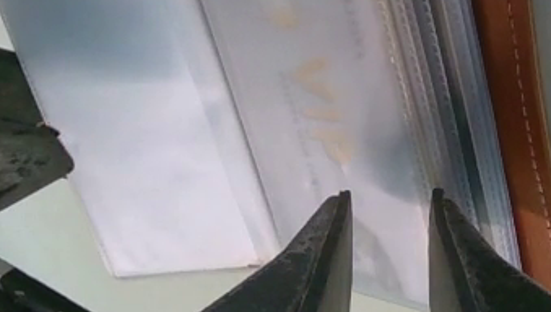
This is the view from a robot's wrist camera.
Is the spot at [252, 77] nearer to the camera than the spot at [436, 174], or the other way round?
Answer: the spot at [436, 174]
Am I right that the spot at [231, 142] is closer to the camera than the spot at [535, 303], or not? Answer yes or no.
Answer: no
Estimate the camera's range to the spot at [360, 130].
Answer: approx. 15.3cm
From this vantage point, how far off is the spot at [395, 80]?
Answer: approx. 14.0cm
